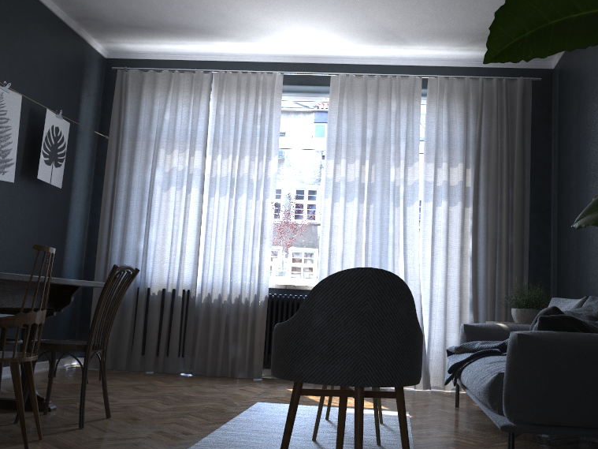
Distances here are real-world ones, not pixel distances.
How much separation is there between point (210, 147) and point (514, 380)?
424 cm

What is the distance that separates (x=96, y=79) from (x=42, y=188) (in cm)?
141

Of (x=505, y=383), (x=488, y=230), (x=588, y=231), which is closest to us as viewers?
(x=505, y=383)

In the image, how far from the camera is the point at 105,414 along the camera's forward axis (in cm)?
385

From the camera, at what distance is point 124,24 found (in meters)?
6.15

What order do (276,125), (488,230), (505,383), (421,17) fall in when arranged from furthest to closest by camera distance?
(276,125), (488,230), (421,17), (505,383)

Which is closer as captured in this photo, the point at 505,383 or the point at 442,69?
the point at 505,383

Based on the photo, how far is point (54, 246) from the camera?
613 centimetres

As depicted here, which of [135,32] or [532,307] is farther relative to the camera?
[135,32]

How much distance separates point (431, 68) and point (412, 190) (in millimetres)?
1237

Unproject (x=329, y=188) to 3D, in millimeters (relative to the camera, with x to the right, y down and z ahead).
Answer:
(278, -327, 6278)

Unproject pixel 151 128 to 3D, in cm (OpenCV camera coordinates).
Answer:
(-138, -90, 661)

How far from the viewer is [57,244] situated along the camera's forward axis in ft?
20.2

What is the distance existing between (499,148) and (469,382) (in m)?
3.00

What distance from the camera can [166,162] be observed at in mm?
6508

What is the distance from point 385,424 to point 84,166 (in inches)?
156

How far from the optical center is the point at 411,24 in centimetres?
569

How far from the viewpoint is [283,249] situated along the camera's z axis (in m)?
6.49

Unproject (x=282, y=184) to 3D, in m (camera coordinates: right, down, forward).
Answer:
(-0.16, -0.39, 6.75)

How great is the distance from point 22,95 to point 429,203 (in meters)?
3.45

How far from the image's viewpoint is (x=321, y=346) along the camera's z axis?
272 centimetres

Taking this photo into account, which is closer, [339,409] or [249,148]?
[339,409]

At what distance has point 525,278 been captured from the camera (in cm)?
597
